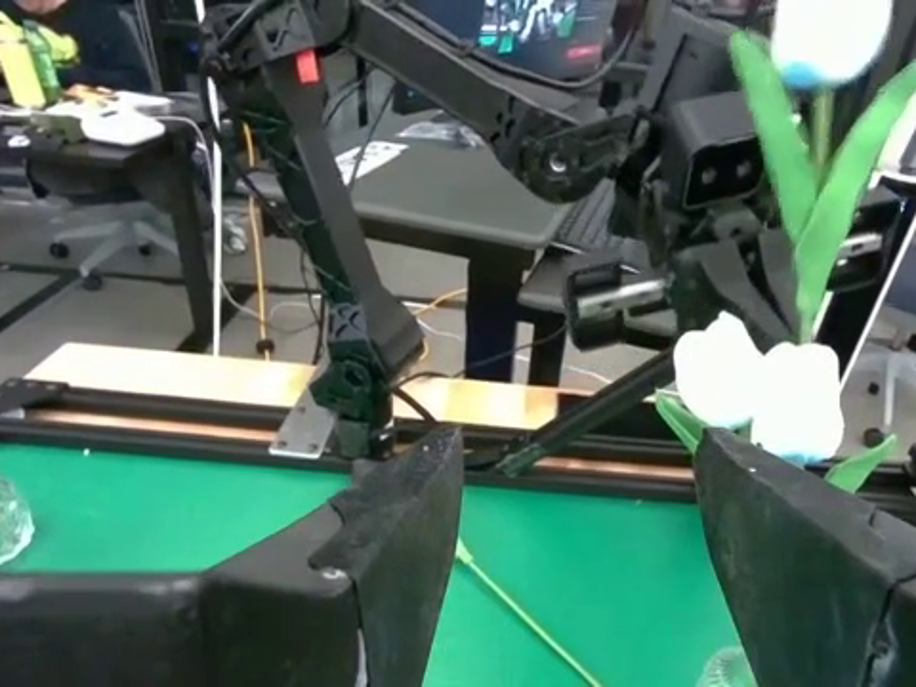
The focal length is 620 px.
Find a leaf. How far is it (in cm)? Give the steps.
Pixel: (855, 159)
Edge pixels: (796, 304), (902, 71)
Span in pixels = √((902 - 796)² + (304 - 71)²) = 256 px
True span ≈ 9.3 cm
Depth = focal length × true span / span in pixels = 620 × 9.3 / 256 = 22.5 cm
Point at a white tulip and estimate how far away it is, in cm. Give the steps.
Pixel: (827, 41)
Edge pixels: (771, 44), (882, 44)
Span in pixels = 882 - 771 = 111 px
True span ≈ 3.5 cm
Depth = focal length × true span / span in pixels = 620 × 3.5 / 111 = 19.5 cm
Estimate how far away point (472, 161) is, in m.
1.03
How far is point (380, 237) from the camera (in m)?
0.83
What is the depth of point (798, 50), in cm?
20.6
